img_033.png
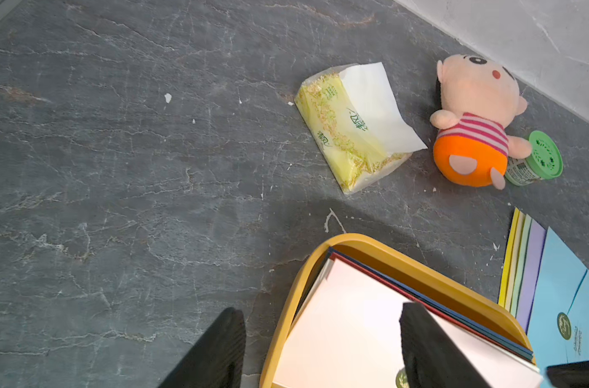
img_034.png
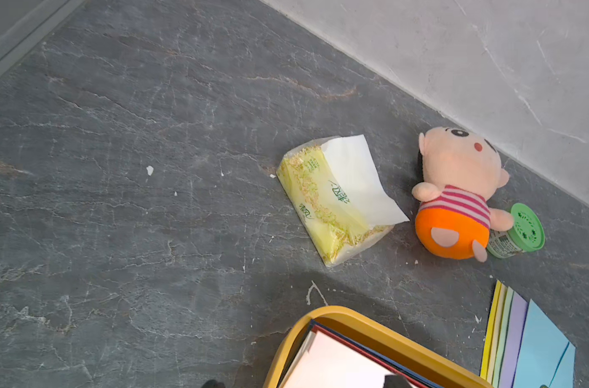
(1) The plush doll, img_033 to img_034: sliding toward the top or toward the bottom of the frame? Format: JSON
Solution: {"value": "toward the bottom"}
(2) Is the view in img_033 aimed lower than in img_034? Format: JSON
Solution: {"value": "yes"}
